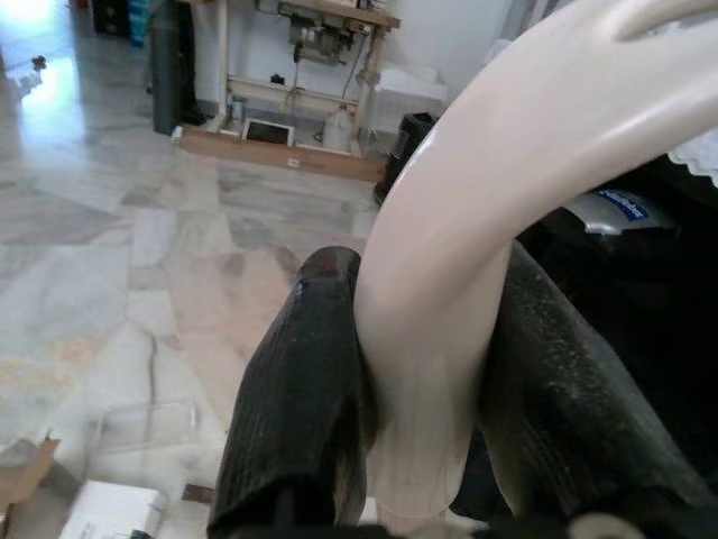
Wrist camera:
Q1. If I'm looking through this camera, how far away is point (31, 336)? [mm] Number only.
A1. 1017

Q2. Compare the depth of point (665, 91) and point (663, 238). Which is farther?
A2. point (663, 238)

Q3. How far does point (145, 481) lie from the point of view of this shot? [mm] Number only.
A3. 816

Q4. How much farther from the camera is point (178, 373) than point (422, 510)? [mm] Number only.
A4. 924

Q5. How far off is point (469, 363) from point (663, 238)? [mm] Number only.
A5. 1164

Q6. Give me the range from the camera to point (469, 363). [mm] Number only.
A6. 67

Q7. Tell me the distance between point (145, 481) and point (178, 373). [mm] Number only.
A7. 250

